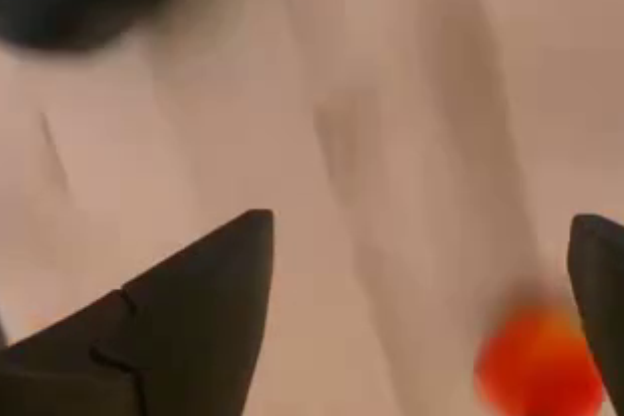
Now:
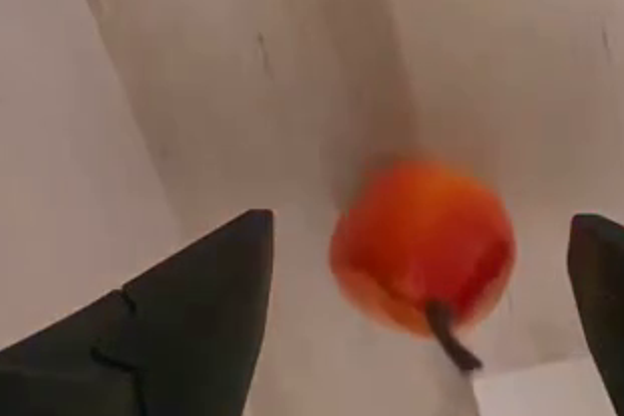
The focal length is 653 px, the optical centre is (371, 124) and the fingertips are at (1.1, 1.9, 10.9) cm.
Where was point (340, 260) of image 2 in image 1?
[478, 374]
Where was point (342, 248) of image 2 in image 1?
[481, 366]
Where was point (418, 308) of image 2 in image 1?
out of view
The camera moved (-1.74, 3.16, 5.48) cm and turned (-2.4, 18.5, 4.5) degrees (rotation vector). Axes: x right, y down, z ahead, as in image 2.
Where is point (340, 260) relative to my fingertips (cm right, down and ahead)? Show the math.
Same point in image 1: (478, 374)
Lens distortion: small
Corrected for the turn = (478, 374) rotated by (2.4, -18.5, -4.5) degrees = (283, 341)
Parallax in y = 341 − 260 = 81 px
Pixels from centre = 341 − 124 = 217 px
Depth = (focal length × move down − pixels from centre × move ahead) / parallax = (653 × 3.16 − 217 × 5.48) / 81 = (2063.48 − 1189.16) / 81 = 874.32 / 81 = 10.8 cm
Right of the camera = (x − centre x) × depth / focal length = (340 − 371) × 10.8 / 653 = -0.5 cm
Down from the camera = (y − centre y) × depth / focal length = (260 − 124) × 10.8 / 653 = 2.2 cm
Offset = (right, down, depth) − fingertips = (-0.5, 2.2, 10.8) − (1.1, 1.9, 10.9) = (-1.6, 0.3, -0.1) cm
Would the fingertips close on that exact spot? yes
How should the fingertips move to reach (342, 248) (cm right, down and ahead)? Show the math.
Same point in image 1: (481, 366)
Lens distortion: small
Corrected for the turn = (481, 366) rotated by (2.4, -18.5, -4.5) degrees = (286, 333)
Parallax in y = 333 − 248 = 85 px
Pixels from centre = 333 − 124 = 209 px
Depth = (focal length × move down − pixels from centre × move ahead) / parallax = (653 × 3.16 − 209 × 5.48) / 85 = (2063.48 − 1145.32) / 85 = 918.16 / 85 = 10.8 cm
Right of the camera = (x − centre x) × depth / focal length = (342 − 371) × 10.8 / 653 = -0.5 cm
Down from the camera = (y − centre y) × depth / focal length = (248 − 124) × 10.8 / 653 = 2.1 cm
Offset = (right, down, depth) − fingertips = (-0.5, 2.1, 10.8) − (1.1, 1.9, 10.9) = (-1.6, 0.2, -0.1) cm
Would the fingertips close on that exact spot? yes
